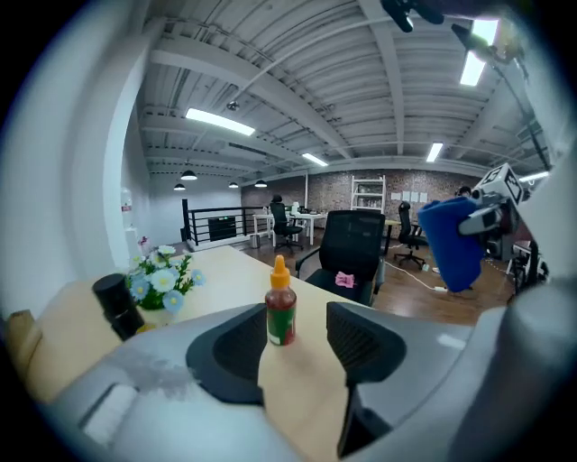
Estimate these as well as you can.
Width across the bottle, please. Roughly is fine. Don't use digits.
fifty-one millimetres
